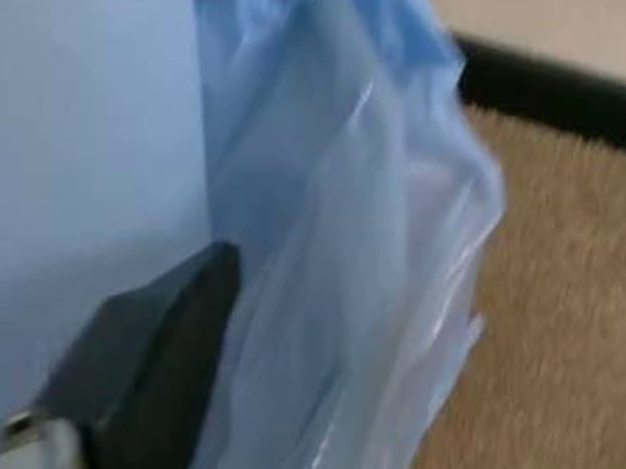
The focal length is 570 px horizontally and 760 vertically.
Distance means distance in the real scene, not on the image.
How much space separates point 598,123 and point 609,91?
0.03 metres

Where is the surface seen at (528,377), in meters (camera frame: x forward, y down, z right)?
(0.373, 0.073, 0.149)

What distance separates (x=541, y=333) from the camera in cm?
38.4

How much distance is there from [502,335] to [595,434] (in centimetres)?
7.8

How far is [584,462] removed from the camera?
34.1 cm

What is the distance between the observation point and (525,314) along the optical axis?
15.42 inches

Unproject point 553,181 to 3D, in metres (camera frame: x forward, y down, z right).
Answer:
(0.430, -0.032, 0.191)

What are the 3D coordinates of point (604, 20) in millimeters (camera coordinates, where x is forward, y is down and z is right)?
(374, -112, 202)

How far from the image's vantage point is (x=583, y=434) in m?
0.35

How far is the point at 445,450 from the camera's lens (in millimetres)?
359

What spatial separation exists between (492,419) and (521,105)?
0.635 feet

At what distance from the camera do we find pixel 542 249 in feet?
1.34

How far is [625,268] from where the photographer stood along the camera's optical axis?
1.291ft

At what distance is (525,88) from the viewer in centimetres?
43.3

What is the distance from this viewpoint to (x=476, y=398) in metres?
0.37

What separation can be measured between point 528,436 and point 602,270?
4.53 inches
